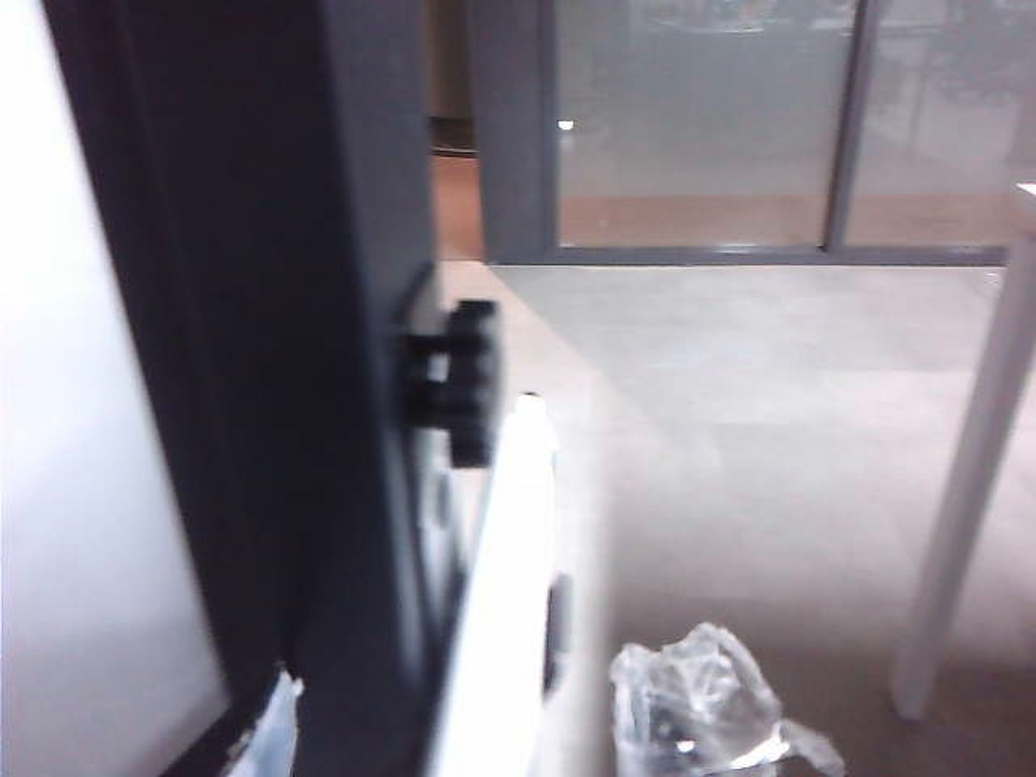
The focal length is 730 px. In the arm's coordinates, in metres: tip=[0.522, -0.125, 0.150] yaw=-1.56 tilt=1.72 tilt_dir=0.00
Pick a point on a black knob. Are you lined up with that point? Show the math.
Black knob: pixel (458, 400)
Spot straight below the gripper: (464, 748)
Offset right in the picture ~ 0.001 m
Offset up in the picture ~ 0.011 m
Picture right, in the arm's axes = (cos(yaw), sin(yaw)) = (cos(-1.56), sin(-1.56)) = (0.011, -1.000)
Picture up, in the arm's axes = (-sin(yaw), cos(yaw)) = (1.000, 0.011)
Move = offset right * picture right + offset up * picture up = 0.001 * (0.011, -1.000) + 0.011 * (1.000, 0.011) = (0.011, -0.001) m
Goal = tip + move = (0.522, -0.125) + (0.011, -0.001) = (0.533, -0.126) m
Distance to move = sqrt(0.011**2 + (-0.001)**2) = 0.011 m
Lined up (within 0.02 m)? 0.011 < 0.02, so yes
